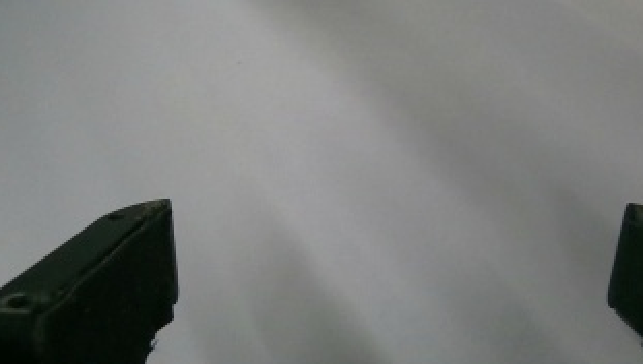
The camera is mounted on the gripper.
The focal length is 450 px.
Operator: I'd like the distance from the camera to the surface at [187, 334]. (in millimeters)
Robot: 134 mm from the camera.
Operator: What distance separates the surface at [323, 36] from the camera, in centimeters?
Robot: It's roughly 19.1 cm from the lens.
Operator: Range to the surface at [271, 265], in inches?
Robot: Looks like 5.5 in.
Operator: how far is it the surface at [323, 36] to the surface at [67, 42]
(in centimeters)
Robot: About 12.6 cm apart.
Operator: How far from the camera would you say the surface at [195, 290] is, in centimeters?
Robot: The camera is 14.1 cm from the surface at [195, 290].
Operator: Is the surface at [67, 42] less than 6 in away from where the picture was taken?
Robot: No
